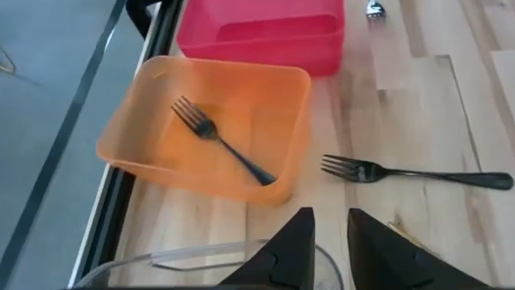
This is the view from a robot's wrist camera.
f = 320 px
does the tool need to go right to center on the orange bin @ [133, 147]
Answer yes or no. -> No
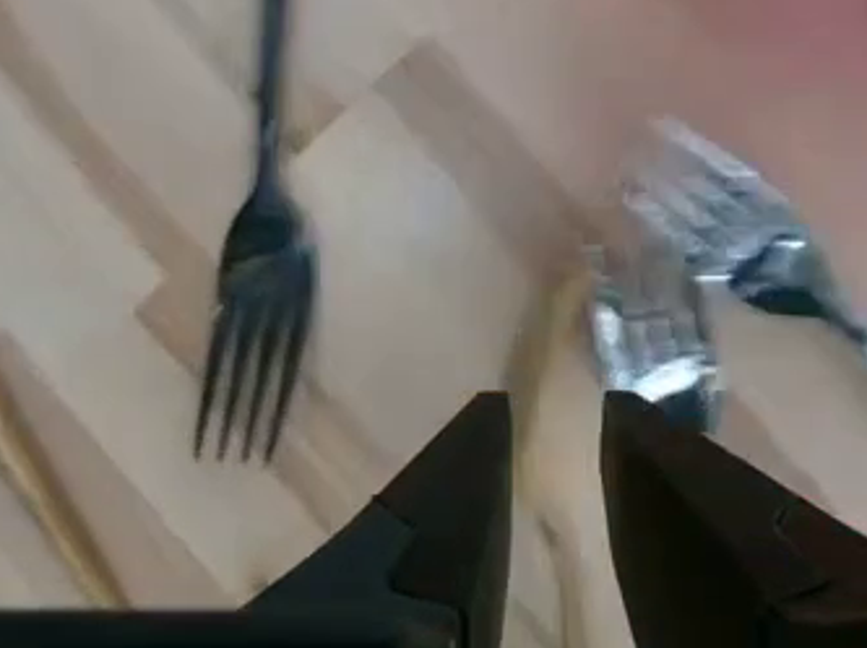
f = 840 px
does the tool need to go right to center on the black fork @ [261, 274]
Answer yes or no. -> No
